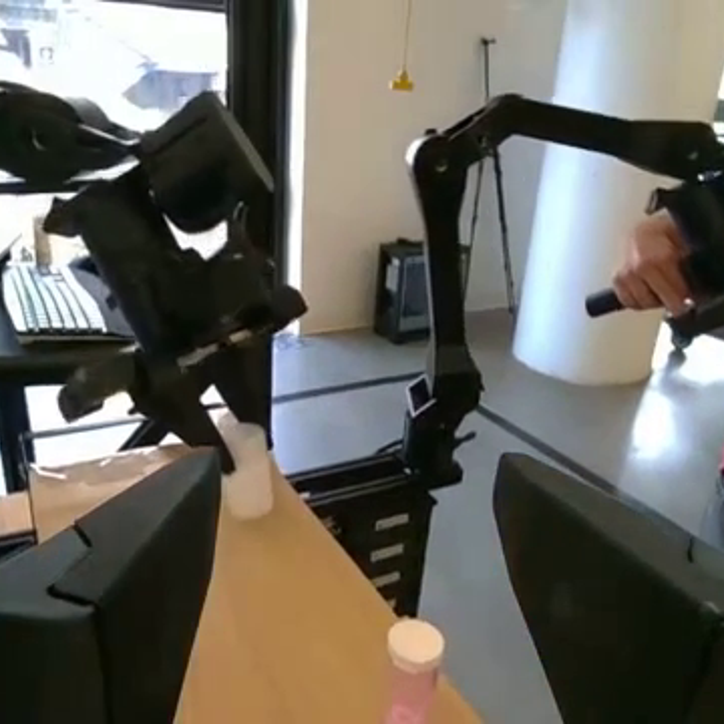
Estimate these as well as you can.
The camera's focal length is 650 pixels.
With x increasing toward the image's left edge, which of the pink bottle at (413, 636) or the small white bottle at (248, 483) has the larger x?

The small white bottle

Would moving the small white bottle at (248, 483) leftward in the camera view bring it horizontally closer to the pink bottle at (413, 636)?

No

If a gradient fades the image to black at its top edge, which of the small white bottle at (248, 483) or the pink bottle at (413, 636) would be dimmed more?

The small white bottle

